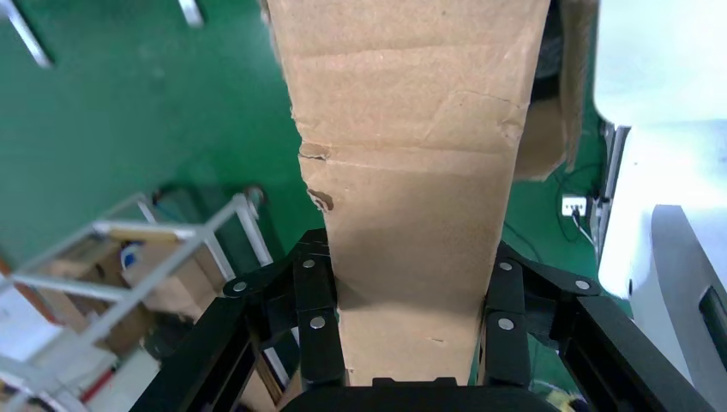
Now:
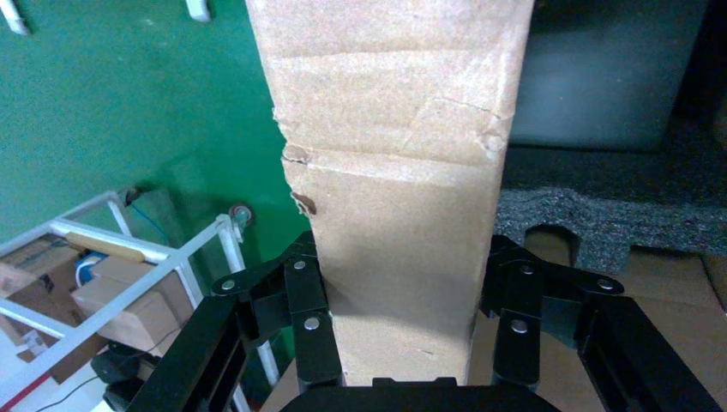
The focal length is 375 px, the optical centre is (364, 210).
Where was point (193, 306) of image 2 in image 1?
[221, 274]
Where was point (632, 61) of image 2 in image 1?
out of view
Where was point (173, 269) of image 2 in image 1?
[202, 242]
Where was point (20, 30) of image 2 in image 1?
[44, 63]
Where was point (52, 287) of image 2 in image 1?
[104, 273]
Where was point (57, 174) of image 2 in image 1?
[88, 190]
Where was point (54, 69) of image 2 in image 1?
[75, 94]
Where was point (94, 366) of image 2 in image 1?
[146, 345]
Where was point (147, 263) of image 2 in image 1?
[178, 242]
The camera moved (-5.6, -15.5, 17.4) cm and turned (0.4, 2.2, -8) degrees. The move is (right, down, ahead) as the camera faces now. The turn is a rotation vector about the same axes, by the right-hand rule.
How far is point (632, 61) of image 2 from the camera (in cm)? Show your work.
Match in image 1: out of view, so can't triangulate
Estimated depth ≈ 32.0 cm
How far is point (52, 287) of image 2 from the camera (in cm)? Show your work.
Match in image 1: (104, 273)
Lens distortion: small
With the camera's turn undone = (104, 273) rotated by (-0.4, -2.2, 8) degrees = (75, 239)
Disparity in y = 239 - 287 = -48 px
Pixels from centre = 239 - 210 = 29 px
Depth = (focal length × move down - pixels from centre × move ahead) / disparity = (375 × (-15.5) - 29 × 17.4) / (-48) = (-5812.5 - 504.6) / (-48) = -6317.1 / (-48) = 131.6 cm
